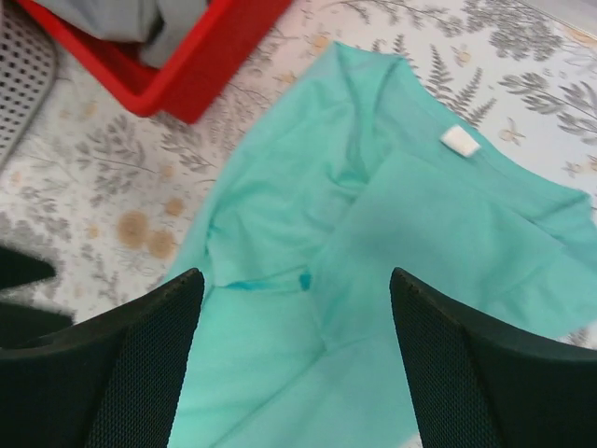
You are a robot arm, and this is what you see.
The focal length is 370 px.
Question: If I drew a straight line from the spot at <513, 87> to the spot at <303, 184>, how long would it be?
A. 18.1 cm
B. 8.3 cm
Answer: A

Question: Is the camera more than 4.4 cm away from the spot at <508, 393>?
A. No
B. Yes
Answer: B

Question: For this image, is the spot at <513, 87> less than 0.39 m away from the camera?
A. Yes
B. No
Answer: A

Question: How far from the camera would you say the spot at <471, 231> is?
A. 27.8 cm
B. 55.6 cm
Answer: A

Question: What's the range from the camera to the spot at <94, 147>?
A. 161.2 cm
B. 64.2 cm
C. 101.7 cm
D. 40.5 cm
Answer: D

